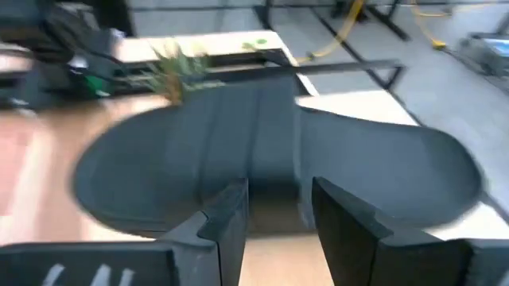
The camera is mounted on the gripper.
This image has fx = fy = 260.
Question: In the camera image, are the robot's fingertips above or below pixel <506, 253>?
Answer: above

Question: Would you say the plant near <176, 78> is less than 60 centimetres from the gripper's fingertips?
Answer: yep

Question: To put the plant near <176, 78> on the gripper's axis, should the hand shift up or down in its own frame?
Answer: up

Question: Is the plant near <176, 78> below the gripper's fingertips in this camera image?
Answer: nope

